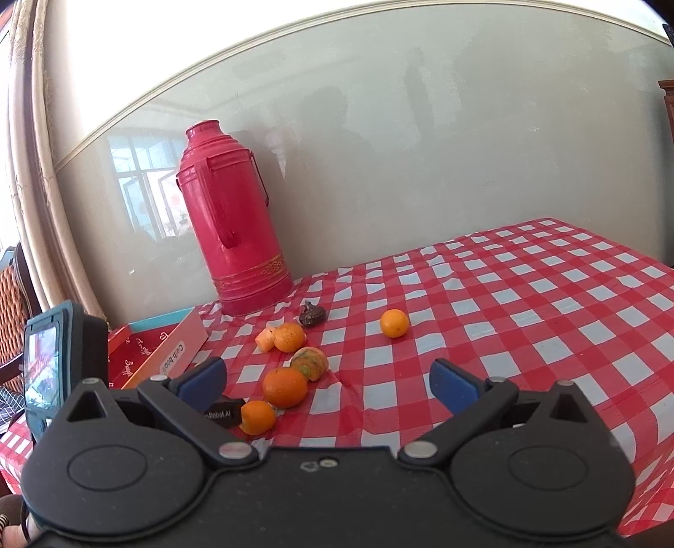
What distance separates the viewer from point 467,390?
0.319 ft

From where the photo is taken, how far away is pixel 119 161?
624mm

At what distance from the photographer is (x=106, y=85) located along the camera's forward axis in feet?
1.806

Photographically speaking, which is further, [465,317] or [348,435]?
[465,317]

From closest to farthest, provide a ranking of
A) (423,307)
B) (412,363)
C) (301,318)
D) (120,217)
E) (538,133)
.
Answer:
(412,363)
(423,307)
(301,318)
(538,133)
(120,217)

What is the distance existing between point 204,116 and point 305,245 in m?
0.372

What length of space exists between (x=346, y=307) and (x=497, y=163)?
448mm

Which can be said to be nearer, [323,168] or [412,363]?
[412,363]

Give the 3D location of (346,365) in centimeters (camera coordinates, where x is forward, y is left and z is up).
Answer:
(32.1, -1.7, -8.1)

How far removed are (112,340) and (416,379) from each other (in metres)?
0.488

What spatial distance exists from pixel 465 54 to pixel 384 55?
17.6 cm

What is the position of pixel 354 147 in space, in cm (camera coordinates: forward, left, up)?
(58.1, -5.0, 27.6)

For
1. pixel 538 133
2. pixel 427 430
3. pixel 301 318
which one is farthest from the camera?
pixel 538 133

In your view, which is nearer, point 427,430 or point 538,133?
point 427,430

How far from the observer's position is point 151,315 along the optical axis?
29.80 inches

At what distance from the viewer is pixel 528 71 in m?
0.468

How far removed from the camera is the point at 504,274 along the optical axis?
0.396m

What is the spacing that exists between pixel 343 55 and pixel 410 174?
11.37 inches

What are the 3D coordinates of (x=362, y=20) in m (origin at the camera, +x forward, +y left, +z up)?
(0.477, -0.068, 0.556)

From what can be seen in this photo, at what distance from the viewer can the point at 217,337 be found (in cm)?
48.4

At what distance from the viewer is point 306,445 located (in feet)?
0.745

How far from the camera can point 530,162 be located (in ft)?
1.784

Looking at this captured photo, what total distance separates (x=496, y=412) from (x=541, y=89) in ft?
2.491
